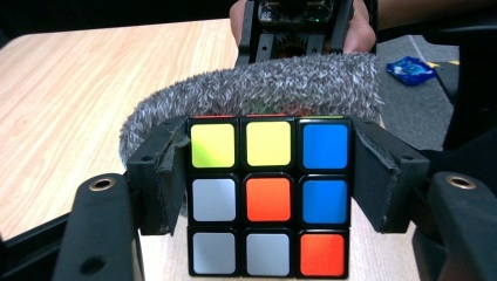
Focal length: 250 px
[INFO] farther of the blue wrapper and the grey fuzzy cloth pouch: the blue wrapper
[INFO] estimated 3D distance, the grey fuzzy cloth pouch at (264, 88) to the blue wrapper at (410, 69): 155.4 cm
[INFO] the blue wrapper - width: 20.0 cm
